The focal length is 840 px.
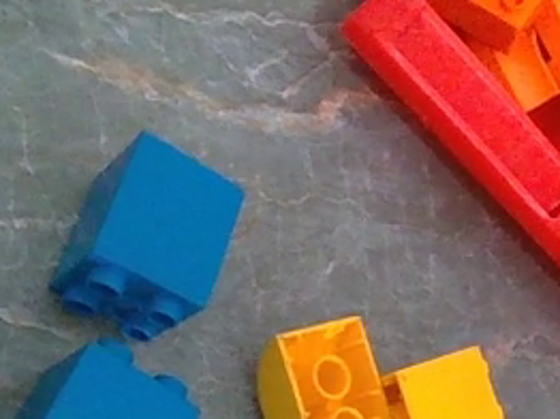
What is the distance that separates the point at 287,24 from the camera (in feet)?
1.043

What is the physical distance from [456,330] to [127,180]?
0.476 ft

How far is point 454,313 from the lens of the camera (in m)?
0.312

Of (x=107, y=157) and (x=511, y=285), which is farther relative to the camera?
(x=511, y=285)

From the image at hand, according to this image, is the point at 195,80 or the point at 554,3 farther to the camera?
the point at 554,3

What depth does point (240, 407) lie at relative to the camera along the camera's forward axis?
25.1 cm

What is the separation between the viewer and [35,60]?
0.258 metres

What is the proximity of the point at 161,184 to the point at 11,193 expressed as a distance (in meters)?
0.042

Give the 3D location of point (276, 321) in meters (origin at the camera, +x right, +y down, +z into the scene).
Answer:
(-0.001, 0.036, 0.268)

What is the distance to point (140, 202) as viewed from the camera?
22.2 centimetres

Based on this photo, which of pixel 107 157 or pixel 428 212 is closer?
pixel 107 157

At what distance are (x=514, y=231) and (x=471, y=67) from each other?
0.084 meters

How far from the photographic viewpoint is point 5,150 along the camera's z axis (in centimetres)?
24.3

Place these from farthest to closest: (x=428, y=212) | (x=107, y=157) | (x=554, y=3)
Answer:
(x=554, y=3)
(x=428, y=212)
(x=107, y=157)

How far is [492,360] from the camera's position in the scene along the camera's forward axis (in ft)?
1.033

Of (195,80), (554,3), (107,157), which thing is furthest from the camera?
(554,3)

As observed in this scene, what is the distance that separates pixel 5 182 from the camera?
0.786 feet

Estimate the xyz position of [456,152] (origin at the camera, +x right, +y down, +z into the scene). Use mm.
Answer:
(66, -21, 312)

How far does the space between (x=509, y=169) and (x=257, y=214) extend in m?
0.097

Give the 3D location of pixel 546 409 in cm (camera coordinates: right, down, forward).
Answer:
(10.7, 8.0, 32.2)

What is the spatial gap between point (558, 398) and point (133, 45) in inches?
8.20

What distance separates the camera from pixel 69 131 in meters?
0.255

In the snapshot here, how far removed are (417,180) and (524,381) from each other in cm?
9.0
